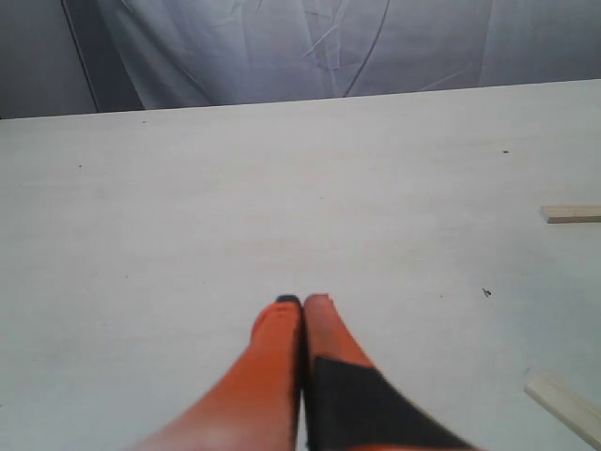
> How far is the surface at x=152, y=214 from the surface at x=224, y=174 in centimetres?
9.3 cm
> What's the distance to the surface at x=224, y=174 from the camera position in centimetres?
50.6 cm
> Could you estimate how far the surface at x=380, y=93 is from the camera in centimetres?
81.0 cm
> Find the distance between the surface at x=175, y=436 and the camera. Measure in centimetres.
6.1 cm
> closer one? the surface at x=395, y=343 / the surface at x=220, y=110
the surface at x=395, y=343
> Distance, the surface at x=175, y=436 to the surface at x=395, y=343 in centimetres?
27.5 cm
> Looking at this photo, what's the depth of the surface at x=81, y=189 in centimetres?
49.4 cm
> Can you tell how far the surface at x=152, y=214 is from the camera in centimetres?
45.0 cm
